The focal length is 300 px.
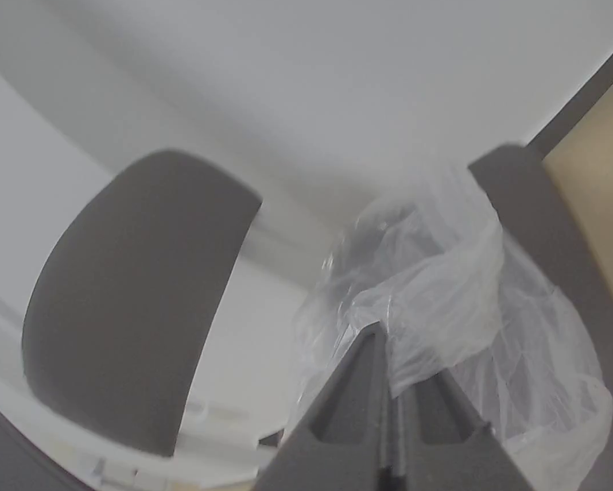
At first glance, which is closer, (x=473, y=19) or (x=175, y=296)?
(x=175, y=296)

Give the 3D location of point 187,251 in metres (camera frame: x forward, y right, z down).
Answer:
(0.399, -0.157, 0.012)

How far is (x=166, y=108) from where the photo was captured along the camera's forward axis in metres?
0.569

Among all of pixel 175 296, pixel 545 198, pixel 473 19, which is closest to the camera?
pixel 545 198

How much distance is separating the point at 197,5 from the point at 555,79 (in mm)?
877

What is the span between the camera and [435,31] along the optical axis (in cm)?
46.8

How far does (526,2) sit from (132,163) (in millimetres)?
846

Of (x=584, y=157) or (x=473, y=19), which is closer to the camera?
(x=473, y=19)

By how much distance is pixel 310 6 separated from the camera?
45.4 cm

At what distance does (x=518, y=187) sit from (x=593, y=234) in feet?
1.507

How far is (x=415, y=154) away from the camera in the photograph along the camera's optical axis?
2.103 ft

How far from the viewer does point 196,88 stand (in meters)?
0.558

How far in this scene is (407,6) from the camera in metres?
0.439

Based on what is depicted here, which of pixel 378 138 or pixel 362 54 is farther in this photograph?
pixel 378 138

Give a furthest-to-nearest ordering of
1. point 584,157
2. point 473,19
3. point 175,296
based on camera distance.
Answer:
point 584,157
point 473,19
point 175,296

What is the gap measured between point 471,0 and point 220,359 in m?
0.928

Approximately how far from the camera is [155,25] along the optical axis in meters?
0.474

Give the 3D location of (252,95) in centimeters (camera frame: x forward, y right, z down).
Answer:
(56.8, -12.3, -29.9)

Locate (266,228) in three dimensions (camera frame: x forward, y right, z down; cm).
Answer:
(50.5, -6.7, -2.7)

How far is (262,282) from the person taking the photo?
515 mm

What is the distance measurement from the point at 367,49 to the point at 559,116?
594mm

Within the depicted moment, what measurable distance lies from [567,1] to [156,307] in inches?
39.91

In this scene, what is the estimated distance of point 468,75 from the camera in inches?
20.62
